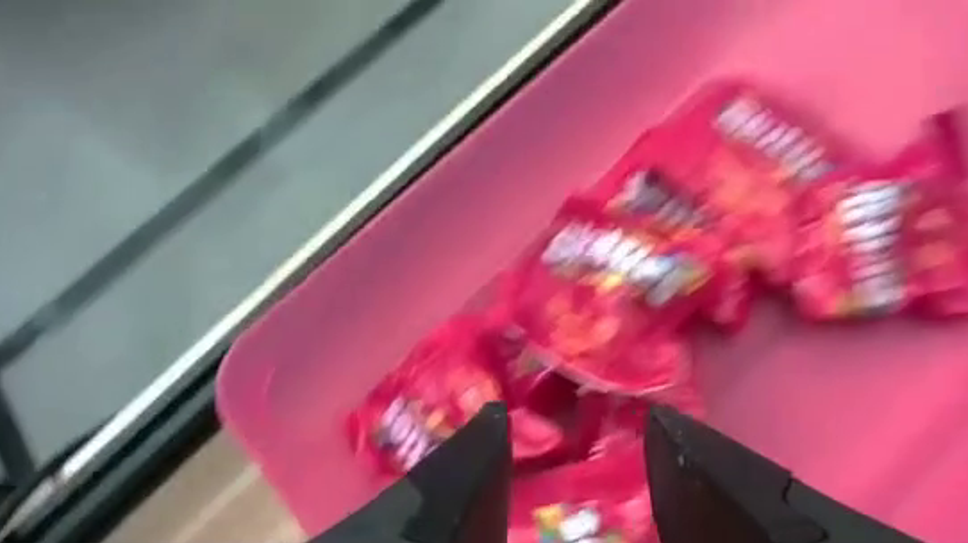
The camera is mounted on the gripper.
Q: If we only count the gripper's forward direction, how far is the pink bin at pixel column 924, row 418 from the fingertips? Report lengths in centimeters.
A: 7.9 centimeters
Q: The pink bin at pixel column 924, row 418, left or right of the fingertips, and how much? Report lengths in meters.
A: Right: 0.127 meters
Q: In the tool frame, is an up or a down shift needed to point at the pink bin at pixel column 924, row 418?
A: Down
